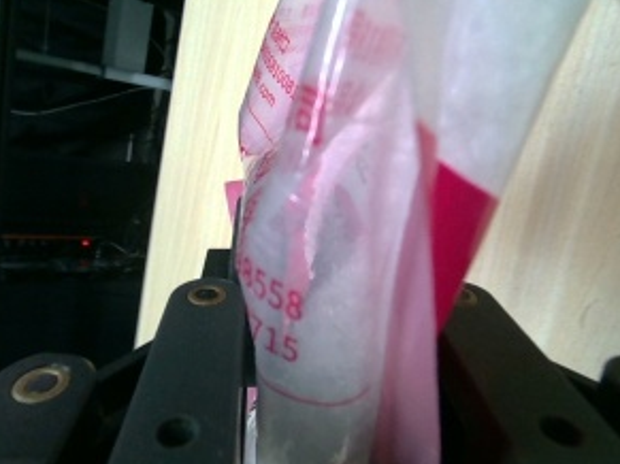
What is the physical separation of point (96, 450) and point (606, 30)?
0.205m

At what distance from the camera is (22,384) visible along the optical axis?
6.0 centimetres

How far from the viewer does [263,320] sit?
0.068 meters

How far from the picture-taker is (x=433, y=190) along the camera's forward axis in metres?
0.060

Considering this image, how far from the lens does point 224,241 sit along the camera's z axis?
383 millimetres

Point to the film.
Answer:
(324,290)

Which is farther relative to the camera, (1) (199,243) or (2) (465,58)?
(1) (199,243)

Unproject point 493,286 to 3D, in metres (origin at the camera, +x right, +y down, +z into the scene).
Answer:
(0.079, 0.024, 0.207)

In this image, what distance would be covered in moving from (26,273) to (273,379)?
1.853 metres

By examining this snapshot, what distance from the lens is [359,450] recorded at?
6.6 cm

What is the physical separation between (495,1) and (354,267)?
36 millimetres

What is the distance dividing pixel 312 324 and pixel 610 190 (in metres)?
0.156

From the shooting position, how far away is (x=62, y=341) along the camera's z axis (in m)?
1.394

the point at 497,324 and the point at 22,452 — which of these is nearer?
the point at 22,452

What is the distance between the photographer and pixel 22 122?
167.9cm

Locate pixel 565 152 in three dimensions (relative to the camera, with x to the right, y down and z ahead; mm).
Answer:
(98, -31, 185)

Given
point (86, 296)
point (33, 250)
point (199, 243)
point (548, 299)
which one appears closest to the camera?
point (548, 299)

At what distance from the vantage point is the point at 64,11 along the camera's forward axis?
1783 millimetres
